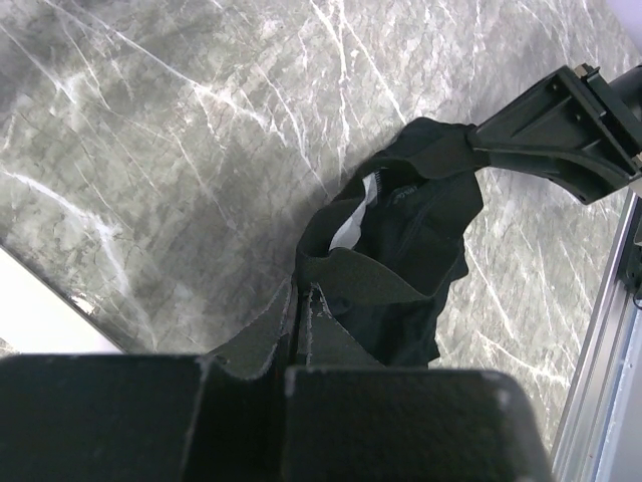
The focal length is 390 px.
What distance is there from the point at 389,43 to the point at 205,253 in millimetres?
248

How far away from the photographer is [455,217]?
0.32 m

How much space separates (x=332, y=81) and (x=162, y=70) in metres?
0.13

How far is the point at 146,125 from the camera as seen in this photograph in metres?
0.25

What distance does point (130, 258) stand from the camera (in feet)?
0.77

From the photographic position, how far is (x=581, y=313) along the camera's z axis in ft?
1.42

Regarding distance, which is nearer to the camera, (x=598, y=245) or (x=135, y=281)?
(x=135, y=281)

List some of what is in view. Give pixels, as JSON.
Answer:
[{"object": "cloth", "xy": [391, 271]}]

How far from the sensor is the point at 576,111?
10.90 inches

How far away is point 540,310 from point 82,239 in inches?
16.18

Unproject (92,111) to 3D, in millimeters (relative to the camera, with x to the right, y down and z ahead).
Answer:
(-136, -79, 234)

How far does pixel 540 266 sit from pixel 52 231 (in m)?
0.43

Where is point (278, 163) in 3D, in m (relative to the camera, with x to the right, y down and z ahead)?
(-0.030, -0.058, 0.286)

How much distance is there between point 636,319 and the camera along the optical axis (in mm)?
481

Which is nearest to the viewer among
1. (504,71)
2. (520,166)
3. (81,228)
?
(81,228)

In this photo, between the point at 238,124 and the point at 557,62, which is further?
the point at 557,62

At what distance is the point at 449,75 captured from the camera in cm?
37.9

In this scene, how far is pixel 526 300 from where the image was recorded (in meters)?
0.39
